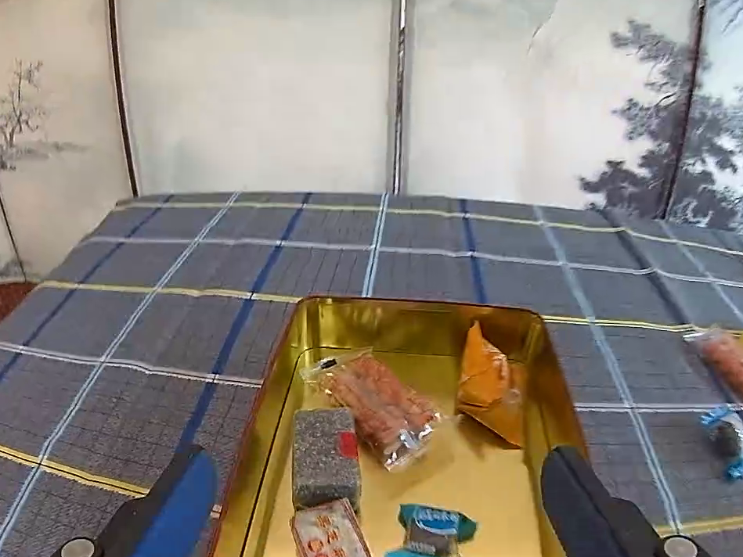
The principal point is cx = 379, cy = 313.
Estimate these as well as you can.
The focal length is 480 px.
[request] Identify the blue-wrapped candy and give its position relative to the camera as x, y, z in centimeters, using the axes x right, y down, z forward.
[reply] [2.5, 10.5, 21.7]
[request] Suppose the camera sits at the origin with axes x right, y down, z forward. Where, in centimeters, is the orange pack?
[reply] [31.3, 3.9, 34.4]
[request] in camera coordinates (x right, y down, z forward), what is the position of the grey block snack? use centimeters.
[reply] [-2.9, 7.9, 25.0]
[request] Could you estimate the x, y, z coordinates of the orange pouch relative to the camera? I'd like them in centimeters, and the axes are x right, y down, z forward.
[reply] [7.0, 4.1, 30.2]
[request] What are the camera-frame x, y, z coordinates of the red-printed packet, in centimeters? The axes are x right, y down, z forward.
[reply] [-2.2, 11.0, 21.1]
